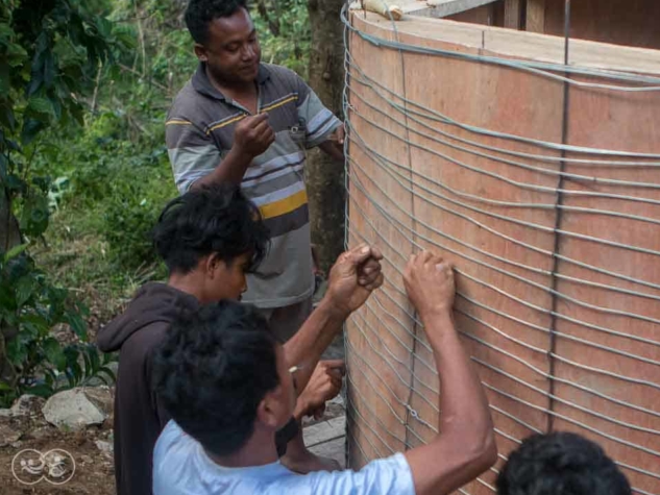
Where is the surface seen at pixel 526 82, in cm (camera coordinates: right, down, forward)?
(37, -31, 193)

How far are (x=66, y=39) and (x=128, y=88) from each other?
16.4ft

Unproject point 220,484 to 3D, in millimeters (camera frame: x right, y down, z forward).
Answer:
(-190, 410, 1774)

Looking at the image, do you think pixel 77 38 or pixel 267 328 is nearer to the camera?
pixel 267 328

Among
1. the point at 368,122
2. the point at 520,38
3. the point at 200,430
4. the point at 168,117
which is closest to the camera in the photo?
the point at 200,430

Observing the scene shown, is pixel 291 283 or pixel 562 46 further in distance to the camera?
pixel 291 283

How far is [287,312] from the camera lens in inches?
142

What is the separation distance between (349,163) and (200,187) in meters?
0.51

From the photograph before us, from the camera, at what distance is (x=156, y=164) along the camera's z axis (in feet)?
26.8

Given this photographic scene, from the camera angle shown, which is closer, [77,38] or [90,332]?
[77,38]

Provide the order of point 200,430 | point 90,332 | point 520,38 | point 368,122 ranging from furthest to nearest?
point 90,332 → point 368,122 → point 520,38 → point 200,430

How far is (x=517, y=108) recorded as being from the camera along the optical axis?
196cm

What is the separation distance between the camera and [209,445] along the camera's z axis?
1751 millimetres

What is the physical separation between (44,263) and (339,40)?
2.77 meters

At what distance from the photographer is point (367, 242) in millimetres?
2695

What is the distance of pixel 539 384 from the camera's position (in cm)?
212

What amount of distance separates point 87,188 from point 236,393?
581 centimetres

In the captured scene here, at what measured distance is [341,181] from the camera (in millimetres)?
5207

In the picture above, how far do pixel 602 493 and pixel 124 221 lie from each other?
5680mm

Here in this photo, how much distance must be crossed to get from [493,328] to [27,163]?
2.53m

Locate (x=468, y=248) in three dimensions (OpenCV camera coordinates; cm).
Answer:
(29, 0, 217)

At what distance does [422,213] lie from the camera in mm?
2297

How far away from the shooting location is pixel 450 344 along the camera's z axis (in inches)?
80.0
